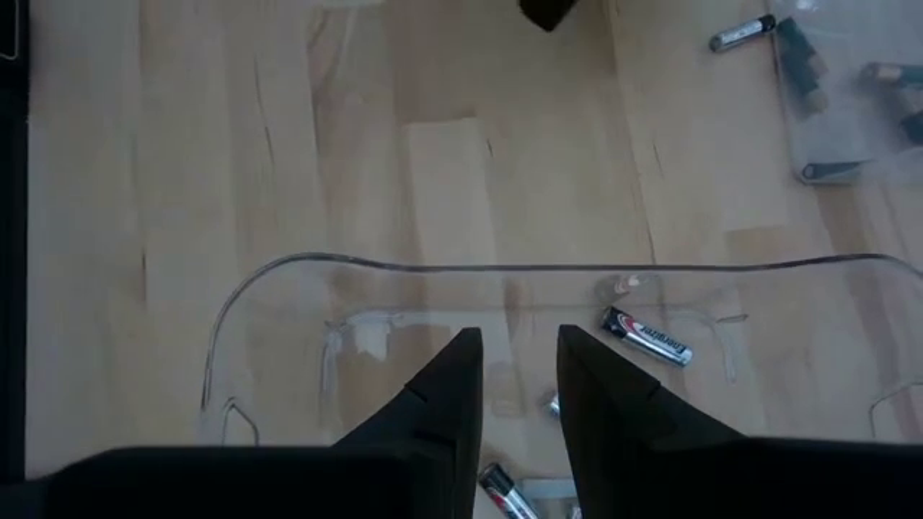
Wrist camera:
<question>Is 20 inches more than the distance from the fingertips to the dark battery at [796, 45]? Answer yes or no.</question>
<answer>Yes</answer>
<question>How far do the arm's fingertips sit from the small battery at [752, 29], in inches? Leave out the unit.</question>
<answer>11.9</answer>
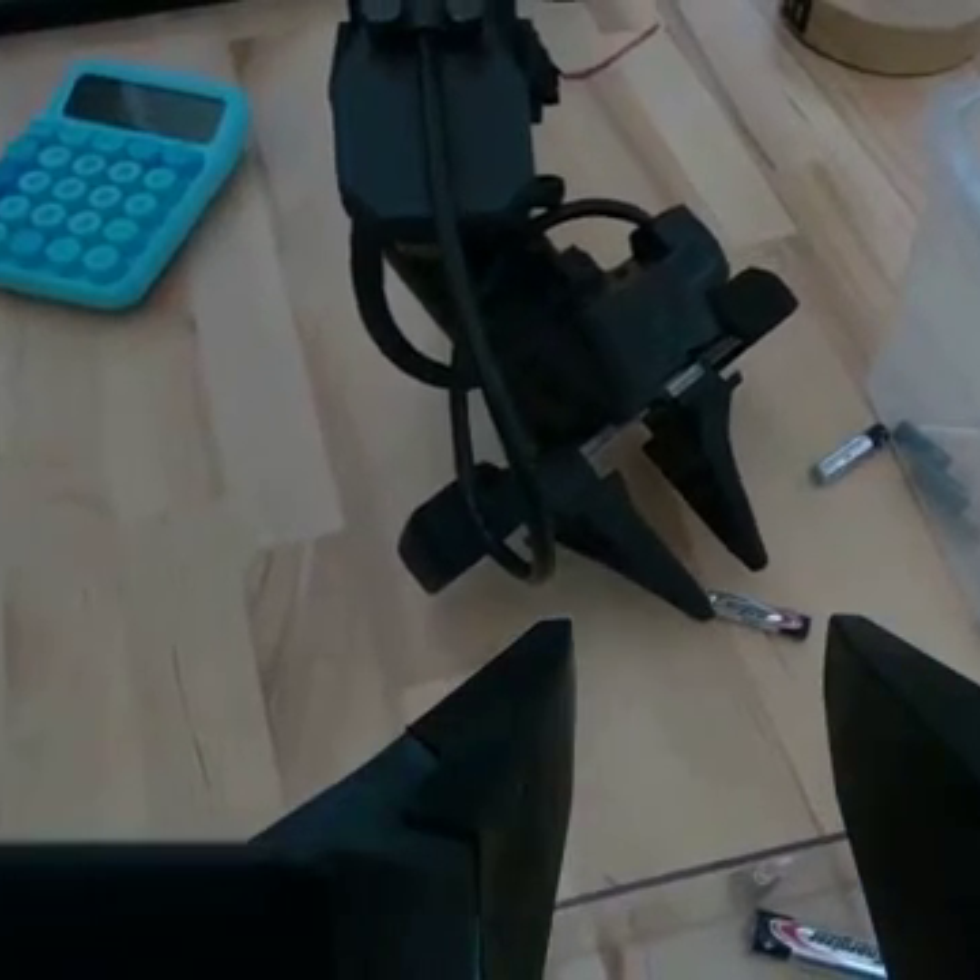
<question>Is 9 inches more than the distance from the fingertips to the blue calculator at [72, 221]? Answer yes or no.</question>
<answer>No</answer>
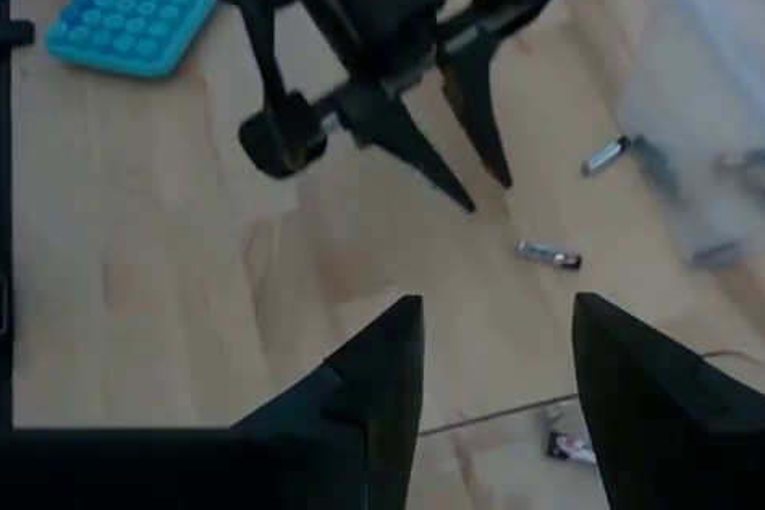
<question>Is 5 inches more than the distance from the fingertips to the small battery at [557, 258]? Answer yes or no.</question>
<answer>No</answer>
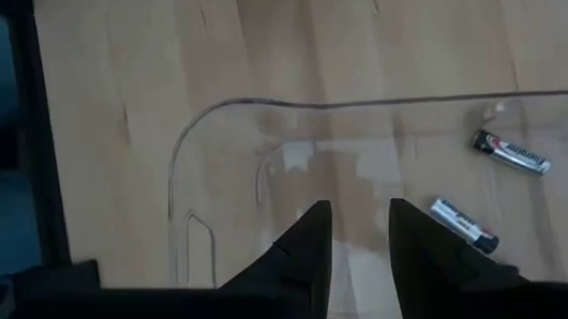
<question>Is 3 inches more than the distance from the fingertips to the small battery at [447, 214]? Answer yes or no.</question>
<answer>No</answer>
